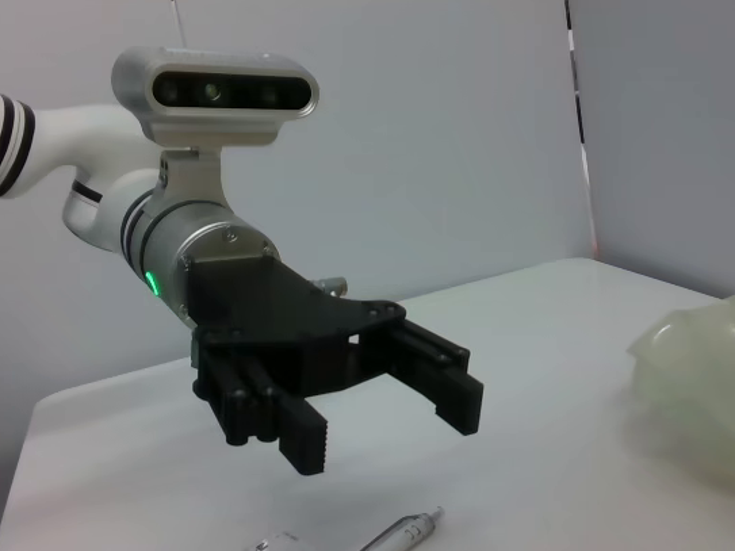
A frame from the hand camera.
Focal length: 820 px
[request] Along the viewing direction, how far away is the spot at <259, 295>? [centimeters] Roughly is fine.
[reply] roughly 36 cm
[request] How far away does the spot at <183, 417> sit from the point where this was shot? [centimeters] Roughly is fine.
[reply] roughly 67 cm
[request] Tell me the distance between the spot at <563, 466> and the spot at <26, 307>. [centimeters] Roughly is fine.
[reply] roughly 54 cm
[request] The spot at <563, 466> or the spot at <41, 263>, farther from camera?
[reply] the spot at <41, 263>
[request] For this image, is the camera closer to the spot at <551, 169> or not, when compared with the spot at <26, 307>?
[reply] no
